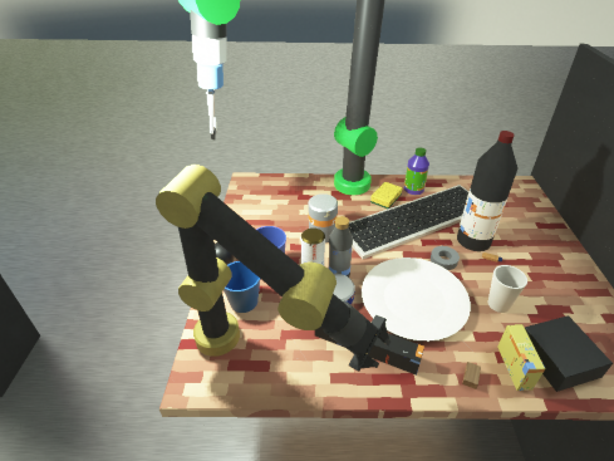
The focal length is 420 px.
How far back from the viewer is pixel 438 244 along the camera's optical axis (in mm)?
1084

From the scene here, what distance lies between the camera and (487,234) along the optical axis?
1024mm

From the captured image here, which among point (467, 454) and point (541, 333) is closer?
point (541, 333)

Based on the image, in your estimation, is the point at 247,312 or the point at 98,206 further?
the point at 98,206

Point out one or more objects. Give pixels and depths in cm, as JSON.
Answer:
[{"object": "cup", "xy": [504, 293], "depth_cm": 86.8}, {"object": "sponge", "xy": [386, 195], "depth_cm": 120.7}, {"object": "bottle", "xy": [340, 248], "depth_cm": 92.2}, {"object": "box", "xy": [566, 353], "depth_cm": 77.9}]

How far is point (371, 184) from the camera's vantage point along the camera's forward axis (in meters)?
1.298

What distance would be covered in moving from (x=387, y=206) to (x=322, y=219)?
0.252m

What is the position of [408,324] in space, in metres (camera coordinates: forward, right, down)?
(0.886, 0.215, 0.197)

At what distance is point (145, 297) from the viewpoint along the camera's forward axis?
1.956 meters

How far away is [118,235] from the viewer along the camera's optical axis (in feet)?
7.489

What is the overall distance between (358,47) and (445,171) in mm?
1906

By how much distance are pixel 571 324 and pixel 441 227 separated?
1.278 feet

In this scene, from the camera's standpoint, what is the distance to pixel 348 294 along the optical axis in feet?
3.000

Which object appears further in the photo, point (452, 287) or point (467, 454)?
point (467, 454)

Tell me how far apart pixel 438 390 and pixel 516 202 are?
68.6cm

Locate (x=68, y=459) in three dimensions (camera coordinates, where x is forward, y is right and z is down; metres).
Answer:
(1.439, -0.776, 0.744)

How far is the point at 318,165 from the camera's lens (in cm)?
280.8

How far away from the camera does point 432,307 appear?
0.924 m
